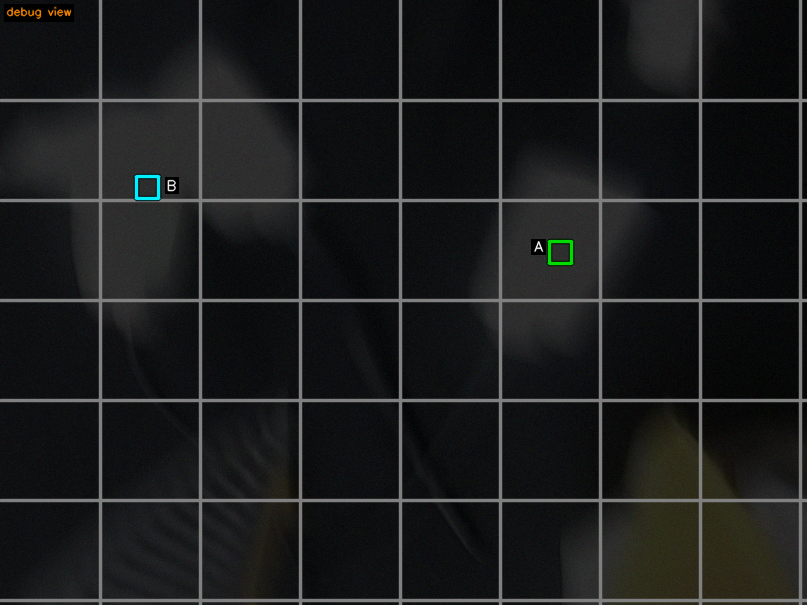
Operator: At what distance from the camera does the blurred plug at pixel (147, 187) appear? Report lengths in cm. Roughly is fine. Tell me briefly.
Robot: Along the camera's viewing axis, the blurred plug at pixel (147, 187) is 23 centimetres out.
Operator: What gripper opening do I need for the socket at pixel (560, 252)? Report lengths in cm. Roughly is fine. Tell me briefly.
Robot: The socket at pixel (560, 252) is approximately 4 centimetres in width.
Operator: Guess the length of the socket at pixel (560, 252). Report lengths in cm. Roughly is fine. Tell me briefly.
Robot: In real life, the socket at pixel (560, 252) is about 6 centimetres long.
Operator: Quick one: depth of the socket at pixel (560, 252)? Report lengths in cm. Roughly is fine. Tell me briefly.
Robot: The distance between the lens and the socket at pixel (560, 252) is 22 centimetres.
